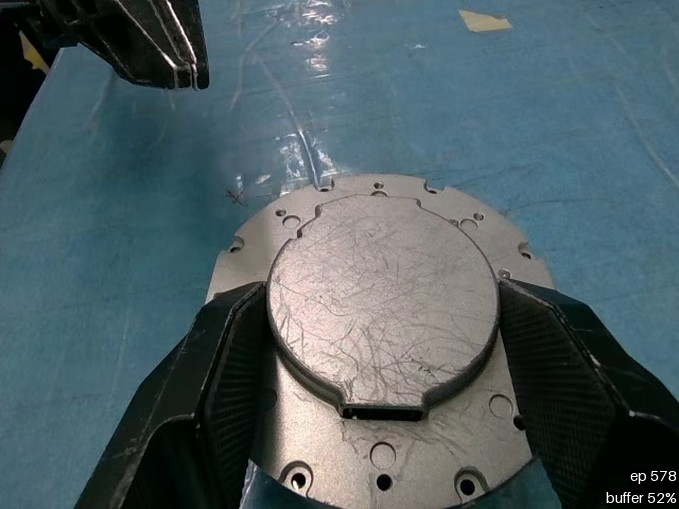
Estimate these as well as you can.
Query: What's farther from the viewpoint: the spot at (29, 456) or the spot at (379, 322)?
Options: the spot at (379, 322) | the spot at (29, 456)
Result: the spot at (29, 456)
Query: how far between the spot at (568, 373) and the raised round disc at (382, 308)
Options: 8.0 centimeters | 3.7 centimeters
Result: 3.7 centimeters
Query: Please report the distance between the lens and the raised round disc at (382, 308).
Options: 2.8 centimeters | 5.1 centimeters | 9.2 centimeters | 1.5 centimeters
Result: 9.2 centimeters
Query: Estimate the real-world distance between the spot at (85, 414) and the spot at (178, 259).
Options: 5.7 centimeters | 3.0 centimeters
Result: 5.7 centimeters
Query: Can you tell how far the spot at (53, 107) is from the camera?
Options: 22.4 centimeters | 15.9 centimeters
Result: 22.4 centimeters
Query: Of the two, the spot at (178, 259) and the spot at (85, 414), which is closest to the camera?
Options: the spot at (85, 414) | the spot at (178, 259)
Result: the spot at (85, 414)
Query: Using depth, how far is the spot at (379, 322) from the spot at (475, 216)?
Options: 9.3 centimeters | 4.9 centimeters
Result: 4.9 centimeters
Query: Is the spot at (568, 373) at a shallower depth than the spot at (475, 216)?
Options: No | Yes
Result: Yes
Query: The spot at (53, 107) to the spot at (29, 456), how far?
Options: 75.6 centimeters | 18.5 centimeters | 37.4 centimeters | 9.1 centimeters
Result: 18.5 centimeters
